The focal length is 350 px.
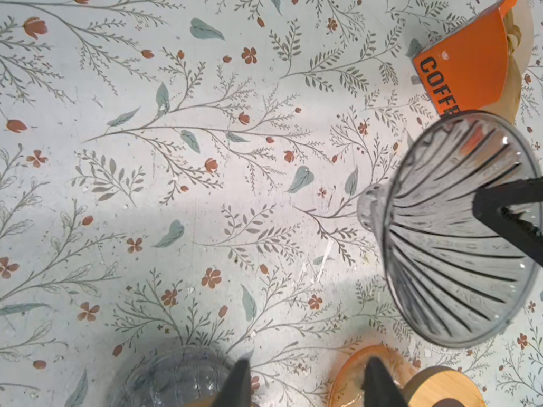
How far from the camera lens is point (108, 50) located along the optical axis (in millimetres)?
306

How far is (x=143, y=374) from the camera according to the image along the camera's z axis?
0.993ft

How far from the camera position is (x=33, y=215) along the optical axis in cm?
28.4

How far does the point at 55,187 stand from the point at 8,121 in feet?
0.18

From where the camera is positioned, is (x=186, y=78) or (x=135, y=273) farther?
(x=186, y=78)

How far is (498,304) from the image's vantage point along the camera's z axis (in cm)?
19.1

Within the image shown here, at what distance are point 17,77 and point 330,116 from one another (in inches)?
10.63

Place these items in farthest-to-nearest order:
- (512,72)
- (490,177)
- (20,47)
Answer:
(512,72), (20,47), (490,177)

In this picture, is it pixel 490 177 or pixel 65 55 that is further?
pixel 65 55

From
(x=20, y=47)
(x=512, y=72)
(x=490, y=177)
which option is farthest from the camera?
(x=512, y=72)

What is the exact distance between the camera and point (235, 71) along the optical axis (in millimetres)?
341

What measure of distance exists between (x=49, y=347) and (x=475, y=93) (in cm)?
45.2

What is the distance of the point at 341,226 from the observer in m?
0.37

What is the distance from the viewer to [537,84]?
0.50 metres

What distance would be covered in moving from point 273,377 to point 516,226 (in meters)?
0.24

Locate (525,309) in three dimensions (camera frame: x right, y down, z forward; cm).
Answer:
(34.2, 13.3, 45.6)

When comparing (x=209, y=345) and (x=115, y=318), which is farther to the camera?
(x=209, y=345)

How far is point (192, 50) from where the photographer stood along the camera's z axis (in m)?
0.33

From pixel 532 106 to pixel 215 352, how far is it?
1.764 feet

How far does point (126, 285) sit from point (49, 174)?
9.9 centimetres

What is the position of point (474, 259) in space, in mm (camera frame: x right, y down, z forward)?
(124, 32, 208)

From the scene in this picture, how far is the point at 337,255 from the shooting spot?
36.7 cm

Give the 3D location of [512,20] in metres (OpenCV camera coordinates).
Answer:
(0.248, -0.176, 0.331)
